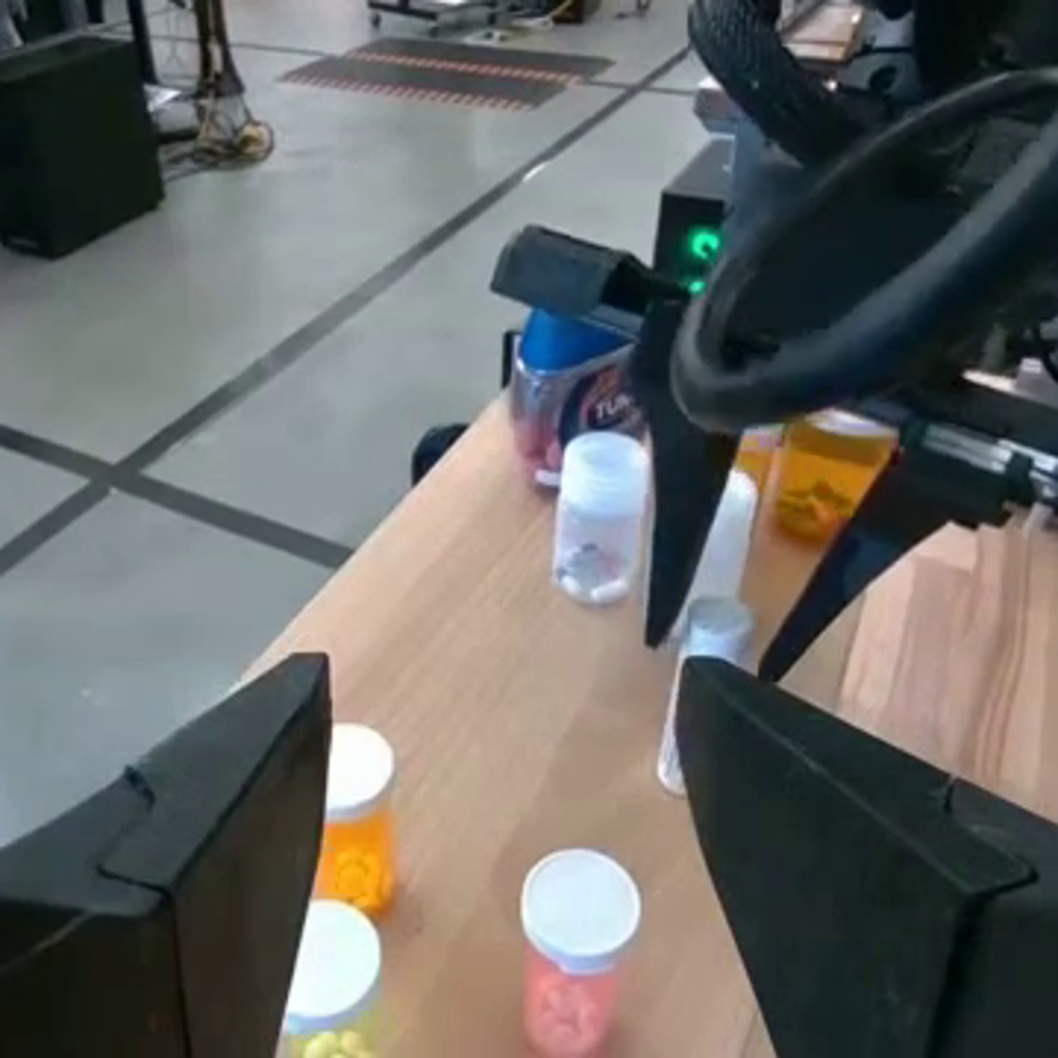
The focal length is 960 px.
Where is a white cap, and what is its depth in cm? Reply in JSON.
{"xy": [583, 891], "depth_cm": 21.3}
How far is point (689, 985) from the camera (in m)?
0.255
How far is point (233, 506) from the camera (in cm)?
212.8
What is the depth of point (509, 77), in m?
4.999
